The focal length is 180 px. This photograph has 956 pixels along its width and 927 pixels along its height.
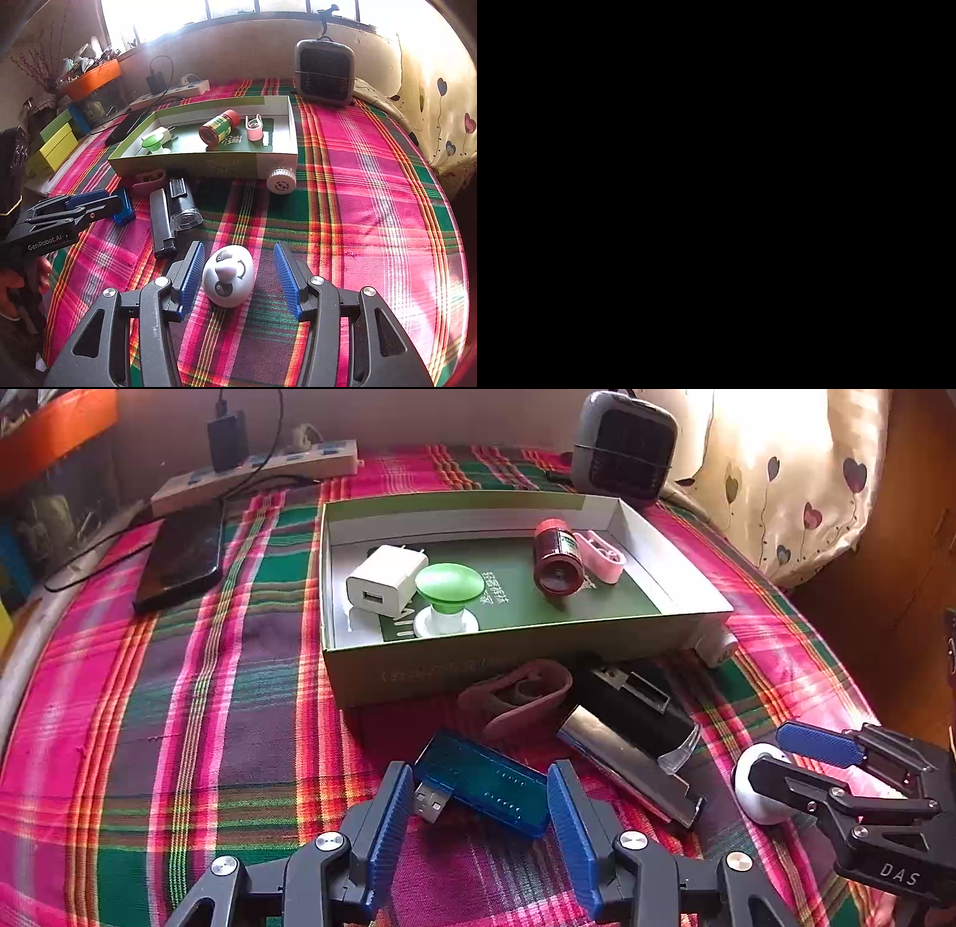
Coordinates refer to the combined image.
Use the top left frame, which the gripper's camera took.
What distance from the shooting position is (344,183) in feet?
0.55

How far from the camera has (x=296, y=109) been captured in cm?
28.8

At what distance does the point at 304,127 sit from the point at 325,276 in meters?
0.21

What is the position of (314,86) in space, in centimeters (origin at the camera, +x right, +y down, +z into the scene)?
(14.7, -21.5, 27.8)

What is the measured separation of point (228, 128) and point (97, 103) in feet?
1.88

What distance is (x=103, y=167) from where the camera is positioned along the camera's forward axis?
27.0cm

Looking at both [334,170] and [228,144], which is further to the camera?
[228,144]

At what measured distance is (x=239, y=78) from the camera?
0.47m

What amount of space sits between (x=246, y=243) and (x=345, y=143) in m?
0.19

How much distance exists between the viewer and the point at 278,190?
0.546ft

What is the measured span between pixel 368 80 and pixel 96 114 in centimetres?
89.1

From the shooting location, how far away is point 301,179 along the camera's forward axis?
18.0 cm

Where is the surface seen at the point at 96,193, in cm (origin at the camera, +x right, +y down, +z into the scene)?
(-17.1, -0.7, 17.4)

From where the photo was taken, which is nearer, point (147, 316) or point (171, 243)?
point (147, 316)

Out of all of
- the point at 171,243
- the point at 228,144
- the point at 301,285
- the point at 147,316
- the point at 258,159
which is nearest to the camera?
the point at 147,316

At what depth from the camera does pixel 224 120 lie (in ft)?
0.76

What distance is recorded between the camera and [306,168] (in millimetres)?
190

